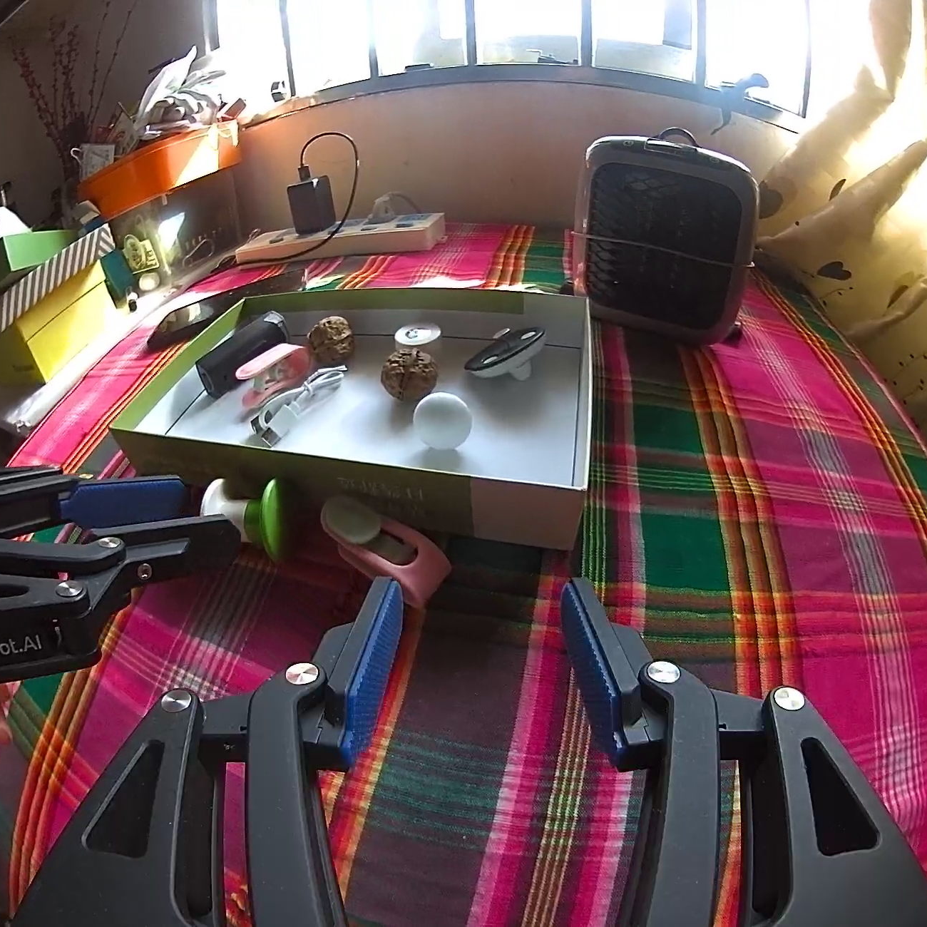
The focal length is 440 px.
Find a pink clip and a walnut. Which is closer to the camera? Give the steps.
Pink clip: at (375, 545), depth ≈ 14.3 cm
Walnut: at (407, 371), depth ≈ 20.7 cm
Depths: 14.3 < 20.7
Closer to the camera: pink clip
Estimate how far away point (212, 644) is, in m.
0.14
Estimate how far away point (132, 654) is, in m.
0.13
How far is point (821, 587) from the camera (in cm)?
13.8
